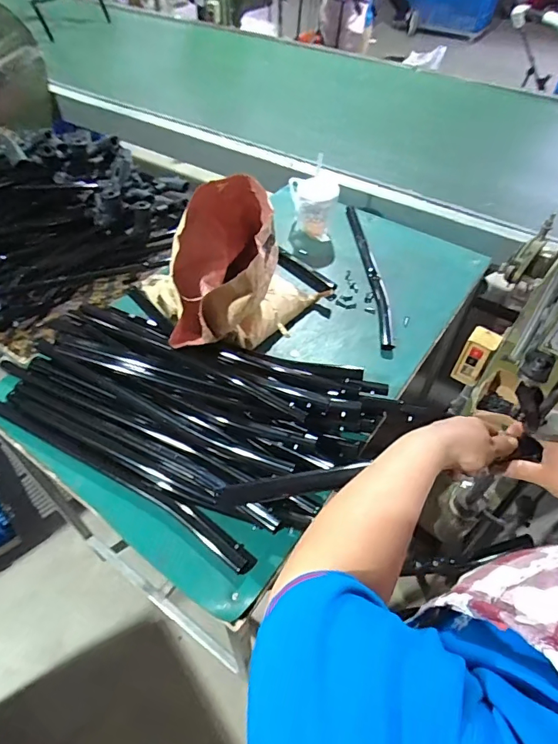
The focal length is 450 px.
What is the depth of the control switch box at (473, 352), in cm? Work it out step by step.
Edges: (490, 330), (460, 383)
True size ≈ 11.6 cm
Apparent size = √((490 − 460)² + (383 − 330)²) = 61 px
Distance from the camera = focal length × true size ÷ apparent size = 450 × 11.6 ÷ 61 = 85.6 cm
